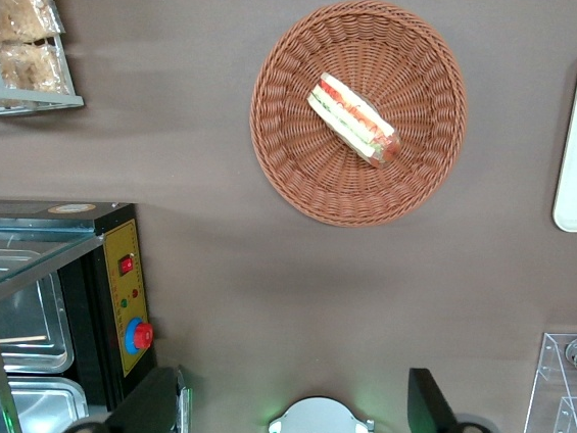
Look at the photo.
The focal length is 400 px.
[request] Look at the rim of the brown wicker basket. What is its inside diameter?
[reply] 28 cm
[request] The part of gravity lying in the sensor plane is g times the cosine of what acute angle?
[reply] 75°
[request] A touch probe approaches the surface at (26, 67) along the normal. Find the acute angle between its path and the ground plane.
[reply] 76°
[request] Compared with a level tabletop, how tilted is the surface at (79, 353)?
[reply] 10°
